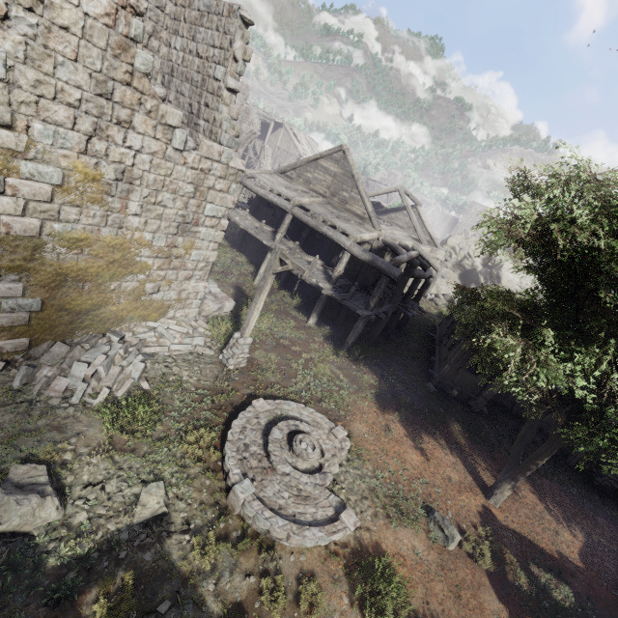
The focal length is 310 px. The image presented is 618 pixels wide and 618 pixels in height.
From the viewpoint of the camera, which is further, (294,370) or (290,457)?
(294,370)

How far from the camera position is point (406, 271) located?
16203 millimetres

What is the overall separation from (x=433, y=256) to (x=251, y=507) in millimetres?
23261

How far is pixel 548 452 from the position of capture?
9227 millimetres

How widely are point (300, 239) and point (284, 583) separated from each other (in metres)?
15.9

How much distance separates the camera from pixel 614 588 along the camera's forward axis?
924 cm

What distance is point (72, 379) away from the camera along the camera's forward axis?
821 cm

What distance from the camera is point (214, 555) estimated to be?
244 inches

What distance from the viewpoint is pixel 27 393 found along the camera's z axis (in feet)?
25.2

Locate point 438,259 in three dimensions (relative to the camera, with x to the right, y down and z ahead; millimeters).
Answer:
(11381, -4358, 27078)

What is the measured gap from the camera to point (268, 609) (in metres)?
5.84

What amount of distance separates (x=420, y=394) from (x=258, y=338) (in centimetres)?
818

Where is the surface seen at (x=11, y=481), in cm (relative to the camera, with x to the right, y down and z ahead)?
(-563, 326, 584)

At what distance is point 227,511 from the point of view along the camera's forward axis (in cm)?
699

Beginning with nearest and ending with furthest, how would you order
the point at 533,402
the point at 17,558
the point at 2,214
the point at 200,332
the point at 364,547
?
the point at 17,558 → the point at 2,214 → the point at 364,547 → the point at 533,402 → the point at 200,332

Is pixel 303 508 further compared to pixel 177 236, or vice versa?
pixel 177 236

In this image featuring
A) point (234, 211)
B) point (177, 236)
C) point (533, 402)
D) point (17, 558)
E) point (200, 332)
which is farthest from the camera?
point (234, 211)

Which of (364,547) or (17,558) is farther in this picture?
(364,547)

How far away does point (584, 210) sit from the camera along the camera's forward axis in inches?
272

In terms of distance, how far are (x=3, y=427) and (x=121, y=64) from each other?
8.25m

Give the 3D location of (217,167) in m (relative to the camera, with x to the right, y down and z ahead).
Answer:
(-2.77, -4.30, 9.38)

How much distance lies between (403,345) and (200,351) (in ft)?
41.2

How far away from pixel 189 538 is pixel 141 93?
9719 mm
